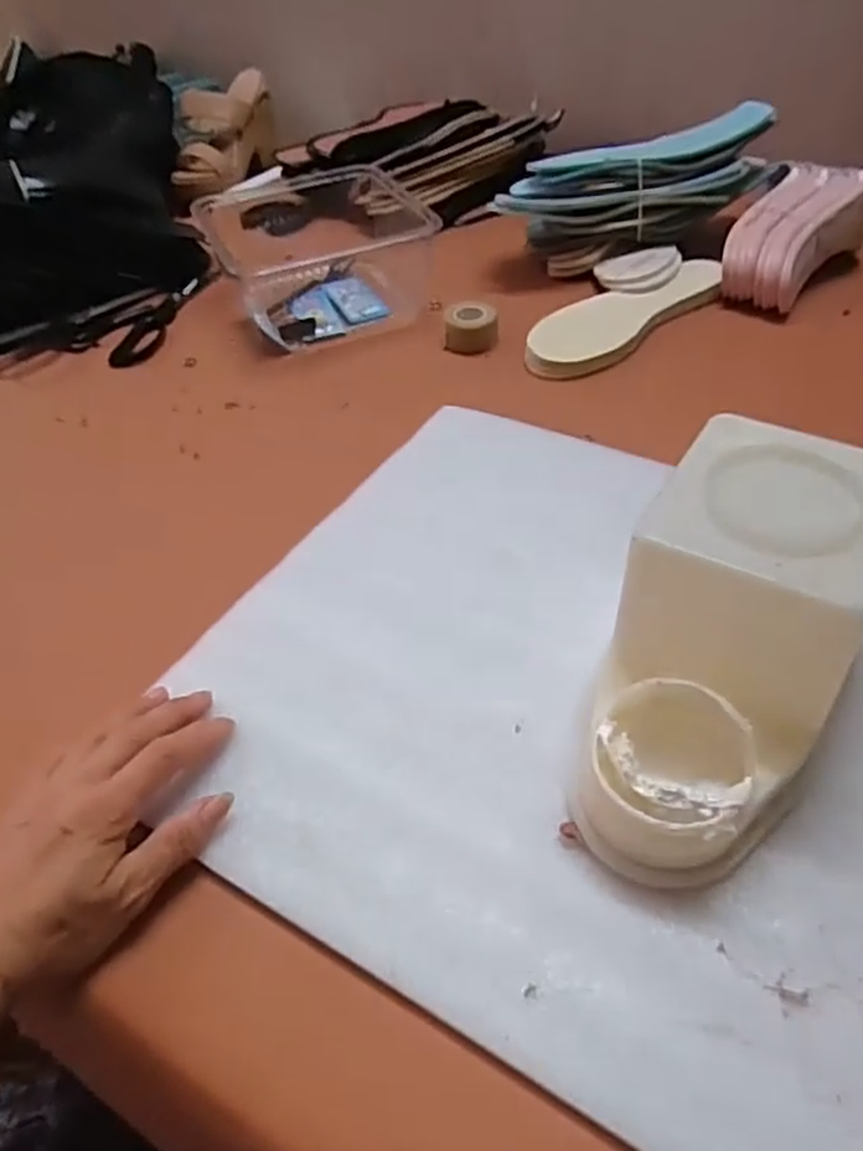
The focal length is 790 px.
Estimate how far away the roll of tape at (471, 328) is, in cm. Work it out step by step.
Opposite edges: (444, 327), (498, 327)
Actual size ≈ 4.9 cm
Apparent size = 498 - 444 = 54 px
Distance from the camera = focal length · actual size / apparent size = 790 · 4.9 / 54 = 71.7 cm
